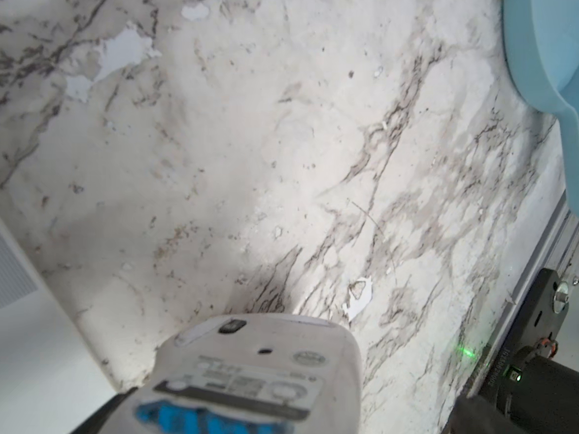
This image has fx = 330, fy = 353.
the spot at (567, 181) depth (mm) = 252
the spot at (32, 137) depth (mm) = 106
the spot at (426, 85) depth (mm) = 196
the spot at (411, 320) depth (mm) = 221
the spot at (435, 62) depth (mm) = 197
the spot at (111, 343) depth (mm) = 125
